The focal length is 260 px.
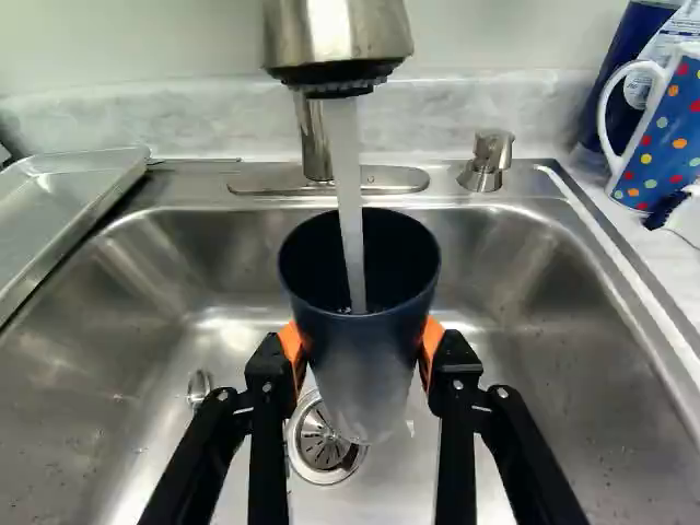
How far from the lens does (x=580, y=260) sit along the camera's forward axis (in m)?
0.26

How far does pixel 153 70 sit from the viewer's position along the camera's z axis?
1.121ft

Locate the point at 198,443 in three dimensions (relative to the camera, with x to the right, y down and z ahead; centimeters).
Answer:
(-6.1, 6.5, 9.9)

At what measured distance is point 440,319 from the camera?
420mm

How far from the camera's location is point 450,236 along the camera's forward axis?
0.33 metres

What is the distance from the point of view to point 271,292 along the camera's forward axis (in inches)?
16.61

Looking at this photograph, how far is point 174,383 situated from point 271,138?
37.9cm

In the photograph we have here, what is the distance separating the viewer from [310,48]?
0.236 ft

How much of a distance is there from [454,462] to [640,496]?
226 mm

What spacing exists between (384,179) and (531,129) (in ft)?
0.73

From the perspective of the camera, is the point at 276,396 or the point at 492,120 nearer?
the point at 276,396

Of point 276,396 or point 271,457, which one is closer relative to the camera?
point 271,457

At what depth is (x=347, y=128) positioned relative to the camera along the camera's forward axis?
0.10 m

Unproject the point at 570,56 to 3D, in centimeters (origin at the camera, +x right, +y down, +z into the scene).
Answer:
(26.5, -27.3, 31.6)

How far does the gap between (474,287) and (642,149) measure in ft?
0.74

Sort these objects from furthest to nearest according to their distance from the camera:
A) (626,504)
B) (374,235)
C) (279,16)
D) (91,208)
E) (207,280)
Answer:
(207,280) → (91,208) → (626,504) → (374,235) → (279,16)

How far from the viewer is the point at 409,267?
145 millimetres

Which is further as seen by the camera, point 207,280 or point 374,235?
point 207,280

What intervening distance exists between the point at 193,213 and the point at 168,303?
6.00 inches

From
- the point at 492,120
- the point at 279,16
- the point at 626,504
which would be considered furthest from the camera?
the point at 492,120

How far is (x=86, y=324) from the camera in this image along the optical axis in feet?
0.94

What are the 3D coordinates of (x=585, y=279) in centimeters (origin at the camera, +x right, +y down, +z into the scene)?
(22.0, 0.6, 25.2)

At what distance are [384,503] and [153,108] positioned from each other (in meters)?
0.58
